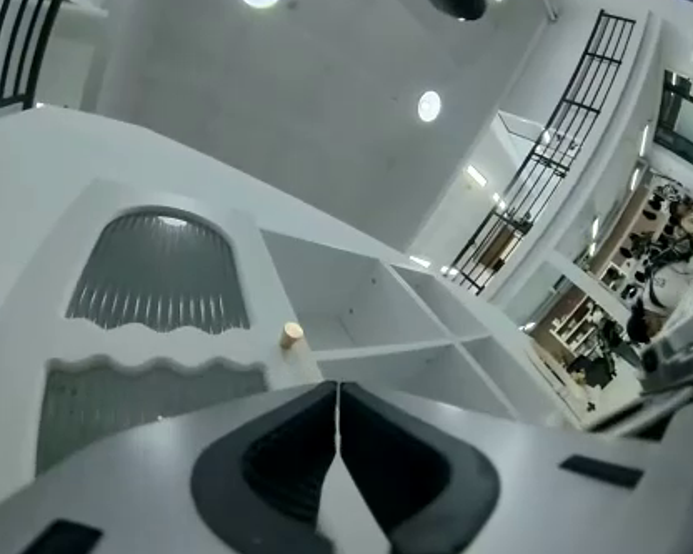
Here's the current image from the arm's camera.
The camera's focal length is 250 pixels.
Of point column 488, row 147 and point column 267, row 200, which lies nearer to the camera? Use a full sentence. Between point column 267, row 200 and point column 488, row 147, the nearer to the camera turns out to be point column 267, row 200.
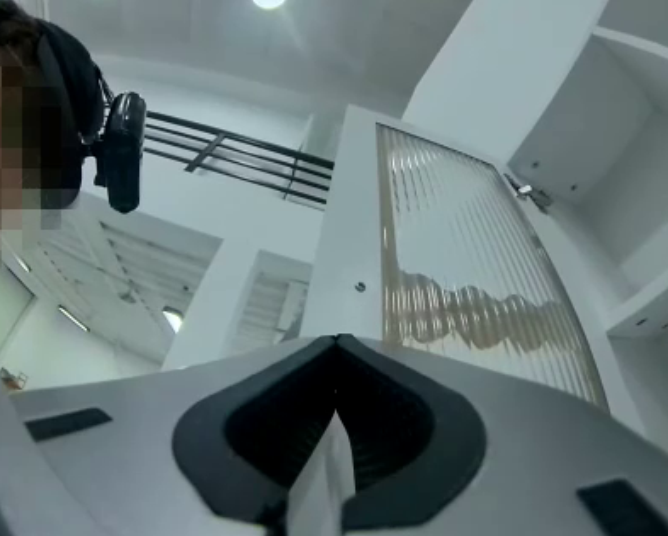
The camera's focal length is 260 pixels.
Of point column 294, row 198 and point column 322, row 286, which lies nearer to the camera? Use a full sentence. Between point column 322, row 286 and point column 294, row 198, the nearer to the camera turns out to be point column 322, row 286.
